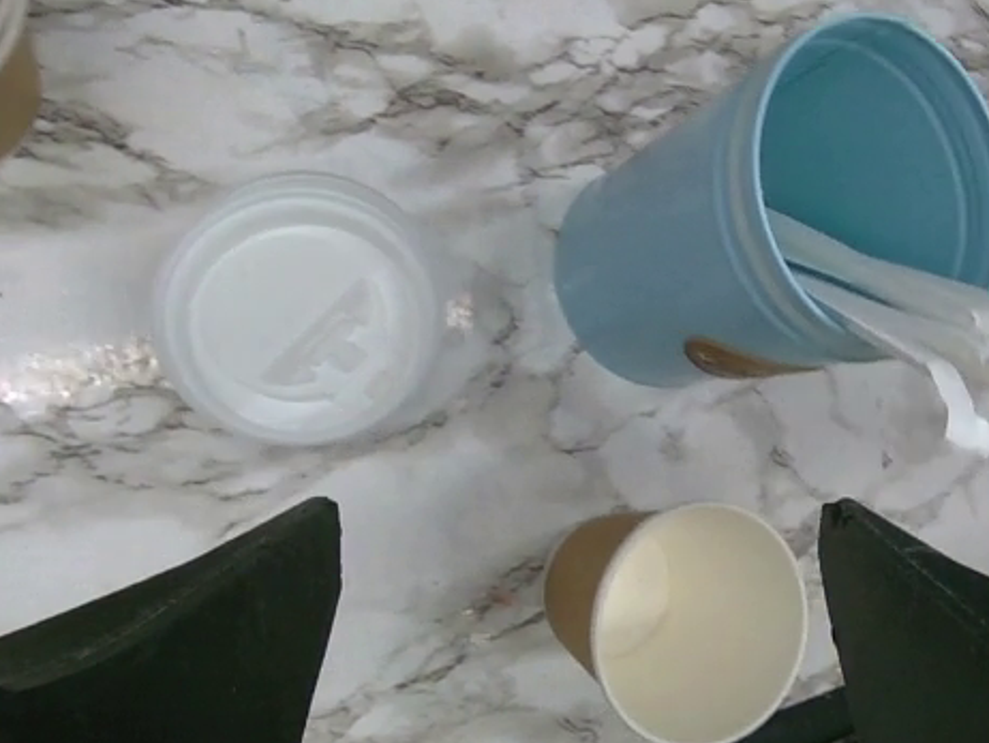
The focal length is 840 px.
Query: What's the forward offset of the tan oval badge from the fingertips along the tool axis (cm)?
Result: Measured along the approach axis, the fingertips are short of the tan oval badge by 13.1 cm.
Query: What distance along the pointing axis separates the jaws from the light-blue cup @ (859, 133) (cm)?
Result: The fingertips would draw level with the light-blue cup after a forward move of 19.6 cm.
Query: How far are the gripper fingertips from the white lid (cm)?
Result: The distance separating the white lid from the fingertips is 18.0 cm.
